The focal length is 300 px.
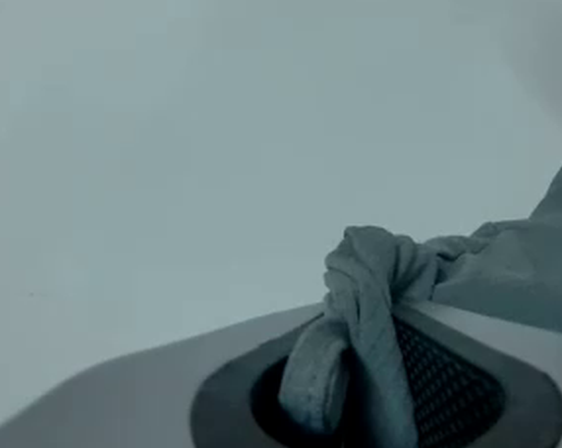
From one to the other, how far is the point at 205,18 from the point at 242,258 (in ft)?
1.327

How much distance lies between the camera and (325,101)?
1.399 ft

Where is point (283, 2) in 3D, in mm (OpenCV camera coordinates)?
(-13, -365, 413)

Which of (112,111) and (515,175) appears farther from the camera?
(112,111)

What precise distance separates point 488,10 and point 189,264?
2.266 ft

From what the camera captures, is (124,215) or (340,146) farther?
(124,215)

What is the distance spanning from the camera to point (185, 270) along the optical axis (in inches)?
19.53

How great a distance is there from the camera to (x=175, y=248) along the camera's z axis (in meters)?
0.495

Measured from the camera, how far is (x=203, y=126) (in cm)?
46.0

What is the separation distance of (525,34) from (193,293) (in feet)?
2.473

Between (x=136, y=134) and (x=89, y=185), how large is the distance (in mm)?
129

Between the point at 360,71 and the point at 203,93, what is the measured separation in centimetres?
25.8

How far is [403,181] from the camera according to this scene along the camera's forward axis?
0.428m

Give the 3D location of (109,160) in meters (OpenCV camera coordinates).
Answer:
(-0.299, -0.095, 0.493)

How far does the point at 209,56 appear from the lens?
444 millimetres

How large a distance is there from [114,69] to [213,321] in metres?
0.458

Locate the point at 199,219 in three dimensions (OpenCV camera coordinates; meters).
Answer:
(-0.128, -0.005, 0.481)

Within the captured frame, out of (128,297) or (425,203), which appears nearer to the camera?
(425,203)

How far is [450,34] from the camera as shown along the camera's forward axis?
37.5 cm

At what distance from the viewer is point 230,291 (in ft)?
1.609

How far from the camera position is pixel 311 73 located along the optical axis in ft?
1.389
